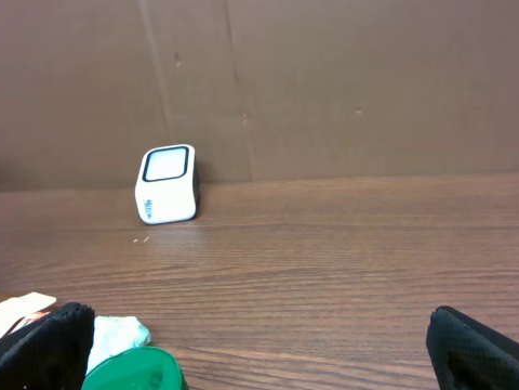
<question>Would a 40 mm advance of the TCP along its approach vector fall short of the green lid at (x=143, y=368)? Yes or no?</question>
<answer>Yes.</answer>
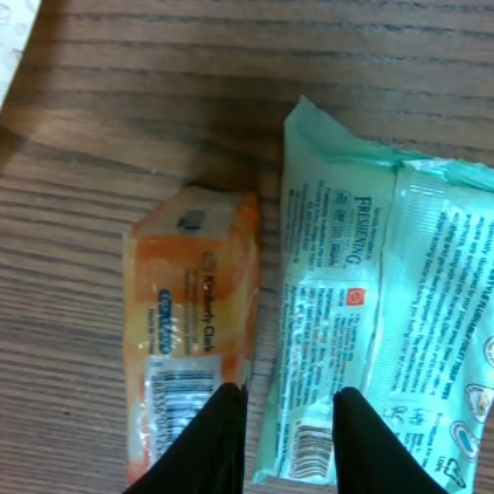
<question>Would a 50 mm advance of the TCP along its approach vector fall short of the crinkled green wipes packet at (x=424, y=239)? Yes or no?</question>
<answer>No.</answer>
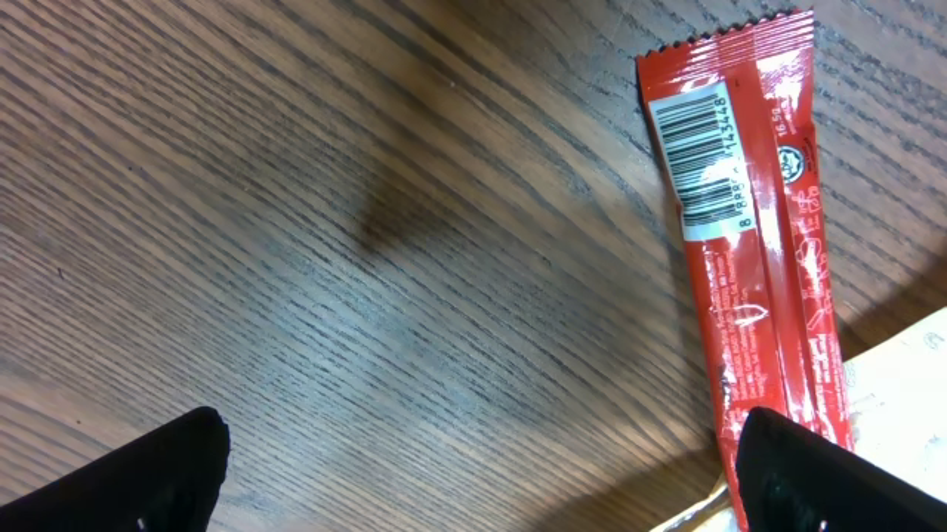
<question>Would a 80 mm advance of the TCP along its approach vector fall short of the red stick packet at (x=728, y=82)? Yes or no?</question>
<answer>No.</answer>
